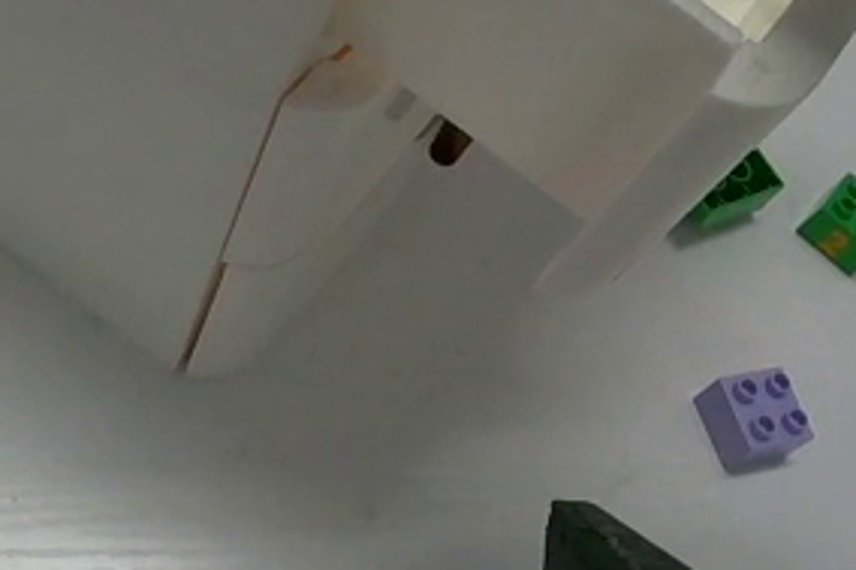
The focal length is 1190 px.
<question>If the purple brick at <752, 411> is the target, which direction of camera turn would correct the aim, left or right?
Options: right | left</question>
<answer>right</answer>
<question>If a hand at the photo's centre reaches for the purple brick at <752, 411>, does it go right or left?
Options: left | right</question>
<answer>right</answer>
